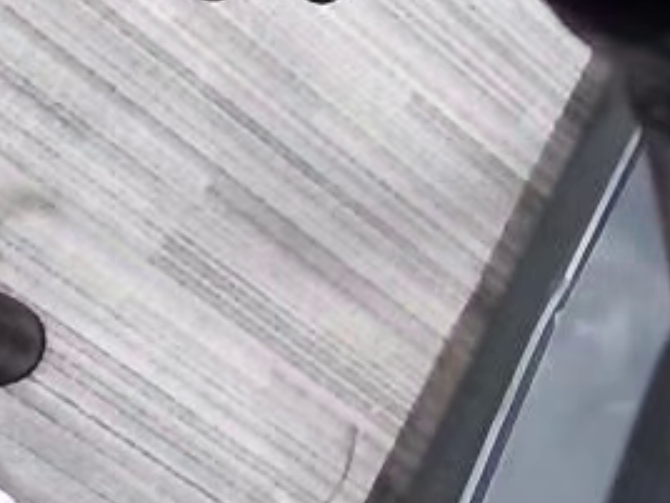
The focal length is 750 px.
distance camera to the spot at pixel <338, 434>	64.0 centimeters.
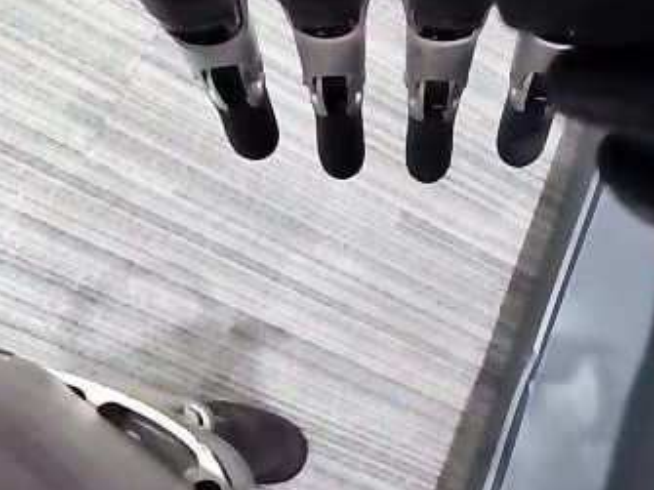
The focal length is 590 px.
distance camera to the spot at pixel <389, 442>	57.8 centimeters.
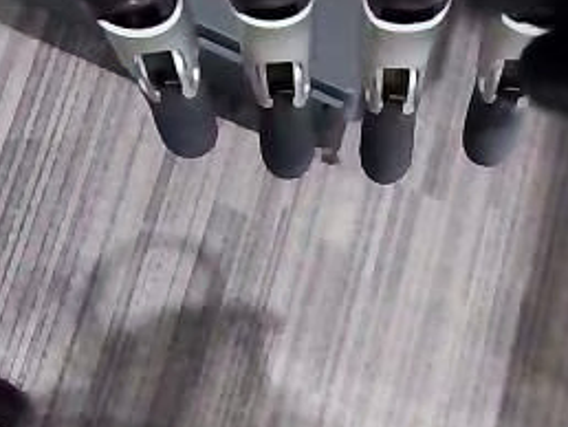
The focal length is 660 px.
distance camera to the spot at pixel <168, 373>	58.1 centimeters.
